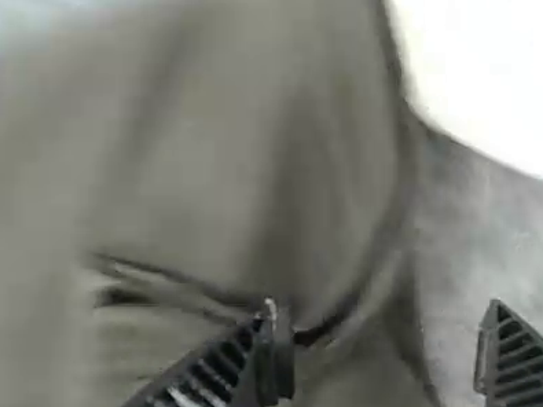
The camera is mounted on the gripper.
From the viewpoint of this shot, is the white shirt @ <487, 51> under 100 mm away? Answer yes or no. No
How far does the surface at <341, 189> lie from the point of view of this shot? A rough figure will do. Looks like 18 cm.
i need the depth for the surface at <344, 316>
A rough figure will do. The depth is 19 cm.
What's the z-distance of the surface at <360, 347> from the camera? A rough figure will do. It's 19 cm away.
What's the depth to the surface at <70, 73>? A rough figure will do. 18 cm or so.
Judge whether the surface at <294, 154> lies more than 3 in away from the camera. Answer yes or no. Yes
